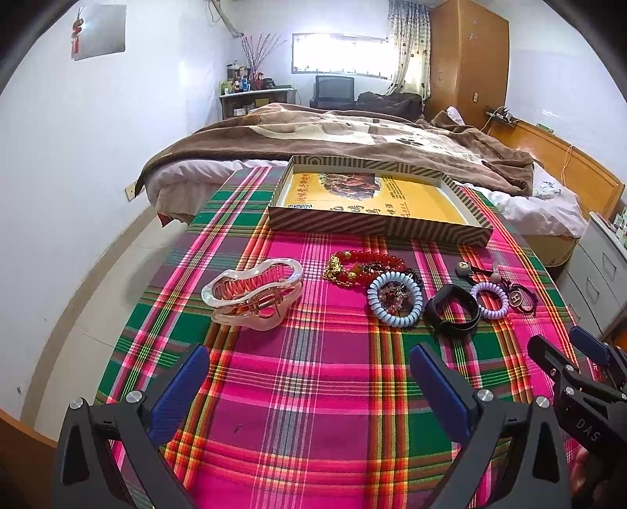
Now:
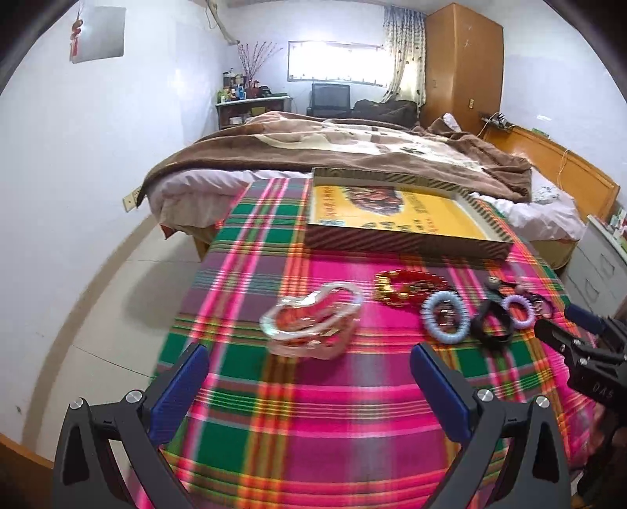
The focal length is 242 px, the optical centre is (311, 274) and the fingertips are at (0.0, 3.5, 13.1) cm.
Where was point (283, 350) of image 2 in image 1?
[223, 318]
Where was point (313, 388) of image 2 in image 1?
[244, 356]
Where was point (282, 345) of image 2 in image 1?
[222, 314]
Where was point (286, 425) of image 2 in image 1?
[213, 387]
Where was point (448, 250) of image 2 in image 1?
[417, 233]
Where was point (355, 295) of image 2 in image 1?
[294, 271]
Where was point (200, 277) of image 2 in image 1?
[171, 256]
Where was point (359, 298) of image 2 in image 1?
[298, 274]
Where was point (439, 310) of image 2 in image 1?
[391, 291]
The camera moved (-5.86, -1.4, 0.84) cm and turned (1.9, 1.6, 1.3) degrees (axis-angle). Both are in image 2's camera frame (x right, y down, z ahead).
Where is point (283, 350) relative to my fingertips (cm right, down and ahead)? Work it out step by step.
Same point in image 1: (223, 318)
Lens distortion: too large to triangulate
Depth ≈ 17.9 cm
Right of the camera ≈ -2.1 cm
Down from the camera ≈ 5.9 cm
From the fingertips = (right, down, depth) − fingertips = (-2.1, 5.9, 17.9) − (0.0, 3.5, 13.1) = (-2.1, 2.4, 4.8) cm
Between the fingers? no
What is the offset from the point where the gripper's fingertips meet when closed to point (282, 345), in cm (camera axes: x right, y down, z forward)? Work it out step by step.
Same point in image 1: (222, 314)
Lens distortion: too large to triangulate
Depth ≈ 17.8 cm
Right of the camera ≈ -2.2 cm
Down from the camera ≈ 5.5 cm
From the fingertips = (right, down, depth) − fingertips = (-2.2, 5.5, 17.8) − (0.0, 3.5, 13.1) = (-2.2, 2.0, 4.7) cm
Between the fingers? no
